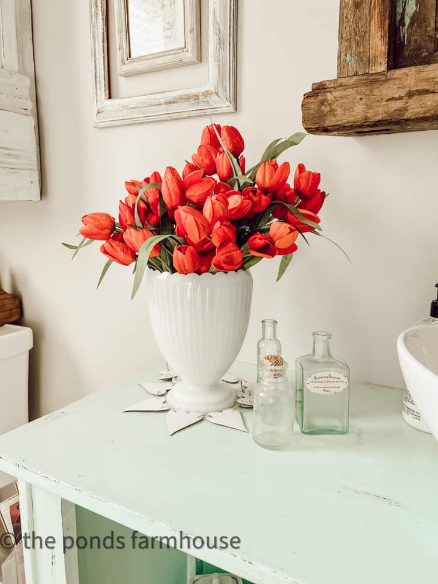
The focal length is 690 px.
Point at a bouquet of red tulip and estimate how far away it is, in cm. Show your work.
Position in the image: (210, 212)
Opposite edges: (65, 245), (317, 184)
Span in the image = √((317 − 65)² + (245 − 184)²) = 259 px
True span ≈ 39.7 cm
Depth = focal length × true span / span in the image = 690 × 39.7 / 259 = 105.8 cm
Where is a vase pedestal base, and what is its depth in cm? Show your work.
Position in the image: (201, 397)
Opposite edges: (167, 397), (236, 396)
Span in the image = √((236 − 167)² + (397 − 396)²) = 69 px
True span ≈ 11.3 cm
Depth = focal length × true span / span in the image = 690 × 11.3 / 69 = 113.0 cm
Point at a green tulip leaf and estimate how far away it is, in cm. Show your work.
Position in the image: (145, 258)
Opposite edges: (131, 299), (162, 234)
Span in the image = √((162 − 131)² + (299 − 234)²) = 72 px
True span ≈ 10.5 cm
Depth = focal length × true span / span in the image = 690 × 10.5 / 72 = 100.6 cm
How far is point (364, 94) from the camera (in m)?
1.078
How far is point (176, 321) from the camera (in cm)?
107.6
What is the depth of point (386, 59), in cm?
107.4
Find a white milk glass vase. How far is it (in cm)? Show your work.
Position in the image: (200, 333)
Opposite edges: (197, 274), (202, 412)
Span in the image = √((202 − 197)² + (412 − 274)²) = 138 px
True span ≈ 21.8 cm
Depth = focal length × true span / span in the image = 690 × 21.8 / 138 = 109.0 cm
